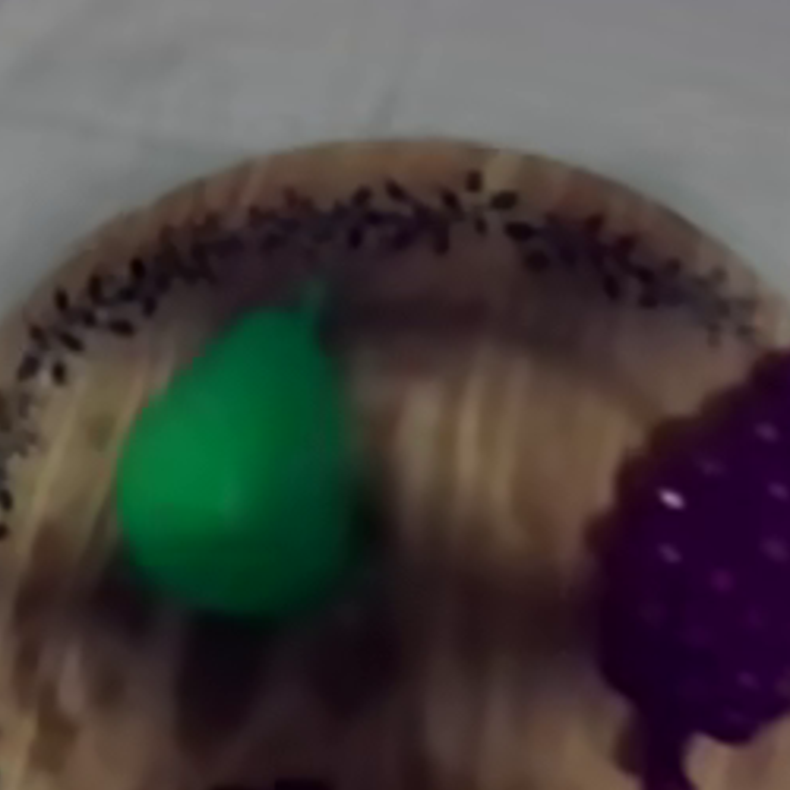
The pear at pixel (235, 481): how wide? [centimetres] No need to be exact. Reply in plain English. The width of the pear at pixel (235, 481) is 6 centimetres.
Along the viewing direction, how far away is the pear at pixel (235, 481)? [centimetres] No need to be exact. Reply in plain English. The camera is separated from the pear at pixel (235, 481) by 31 centimetres.
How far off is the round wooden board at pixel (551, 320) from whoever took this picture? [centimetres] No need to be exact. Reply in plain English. Looking through the camera, the round wooden board at pixel (551, 320) is about 34 centimetres away.
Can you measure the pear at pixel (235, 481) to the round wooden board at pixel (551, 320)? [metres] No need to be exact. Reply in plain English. Straight-line distance, the pear at pixel (235, 481) to the round wooden board at pixel (551, 320): 0.10 metres.
